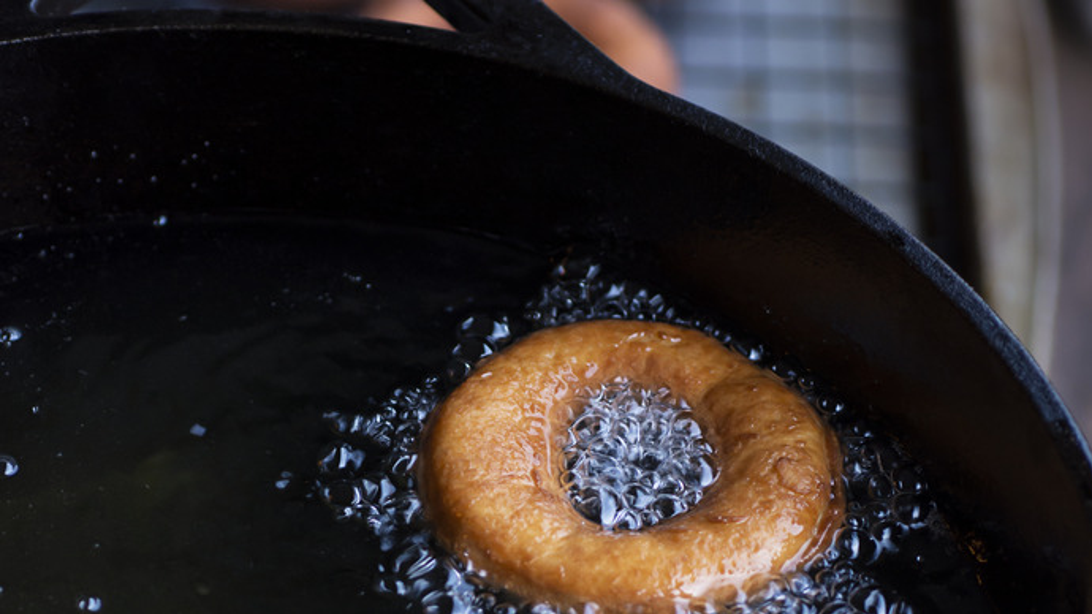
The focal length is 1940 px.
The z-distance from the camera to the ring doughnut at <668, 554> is 0.379 meters.
